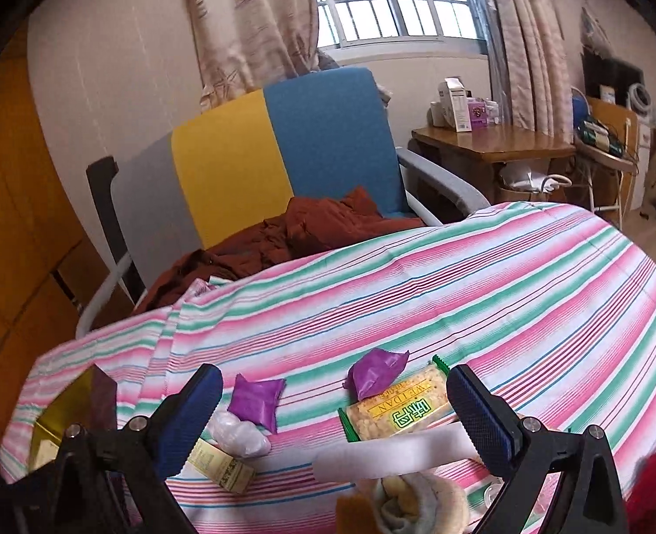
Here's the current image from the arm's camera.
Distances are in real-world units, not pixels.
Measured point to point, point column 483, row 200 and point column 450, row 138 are 0.491 m apart.
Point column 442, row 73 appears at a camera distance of 0.950 m.
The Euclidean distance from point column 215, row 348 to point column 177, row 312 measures 0.147 m.
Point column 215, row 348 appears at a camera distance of 0.331 m.
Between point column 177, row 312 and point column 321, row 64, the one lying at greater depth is point column 321, row 64.
